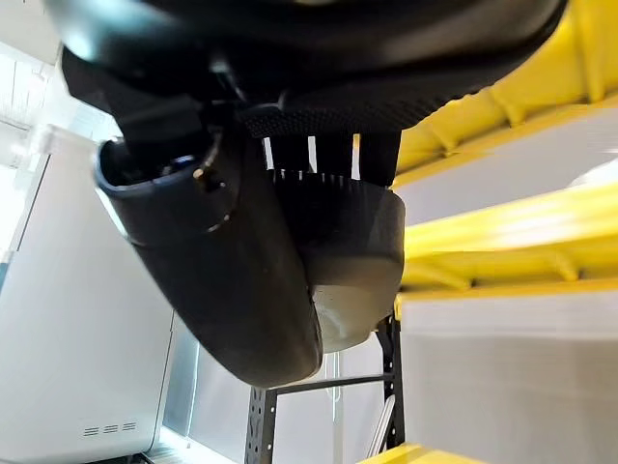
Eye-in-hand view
The image puts the surface at column 267, row 129 at a depth of 67mm.
The image puts the surface at column 357, row 304 at a depth of 104mm.
The image puts the surface at column 280, row 337 at a depth of 87mm.
The image puts the surface at column 379, row 296 at a depth of 102mm.
The image puts the surface at column 543, row 30 at a depth of 55mm.
